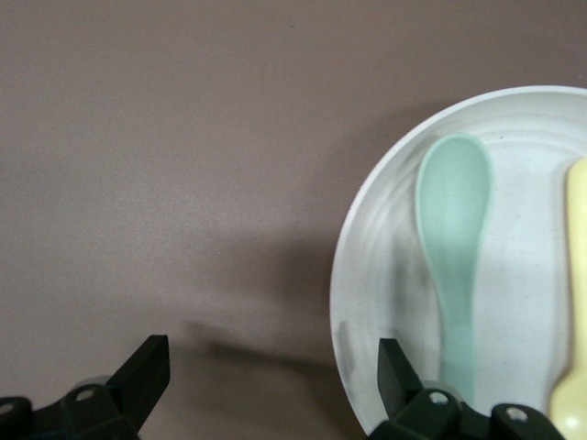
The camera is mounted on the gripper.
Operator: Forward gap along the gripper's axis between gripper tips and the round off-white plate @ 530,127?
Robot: Roughly 0.027 metres.
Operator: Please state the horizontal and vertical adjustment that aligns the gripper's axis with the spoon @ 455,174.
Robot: Go 0.088 metres to the right and 0.085 metres up.
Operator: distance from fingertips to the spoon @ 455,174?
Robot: approx 0.123 metres
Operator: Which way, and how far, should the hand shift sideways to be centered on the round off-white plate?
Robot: It comes to 0.131 metres to the right.
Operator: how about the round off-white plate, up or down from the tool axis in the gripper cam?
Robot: Camera frame says up.
